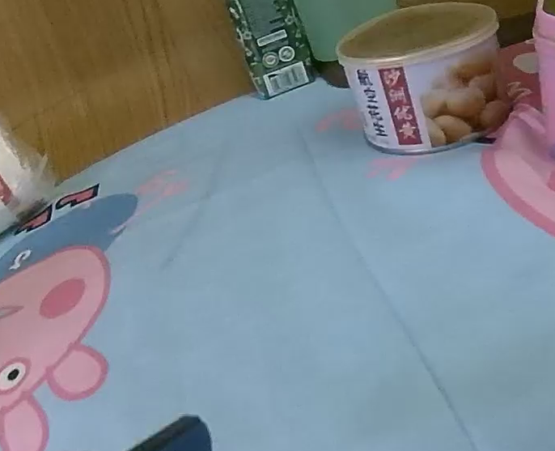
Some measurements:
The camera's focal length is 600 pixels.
> Which has the larger depth value, the green carton located at (264, 13) or the round snack can located at (421, 78)? Tell me briefly.
The green carton is farther.
> Say the depth of the blue cartoon tablecloth located at (353, 276). Tell me briefly.
About 23.6 cm from the camera.
> What distance separates the spot at pixel (148, 126) from the camera? Tell me briefly.
About 52.3 cm.
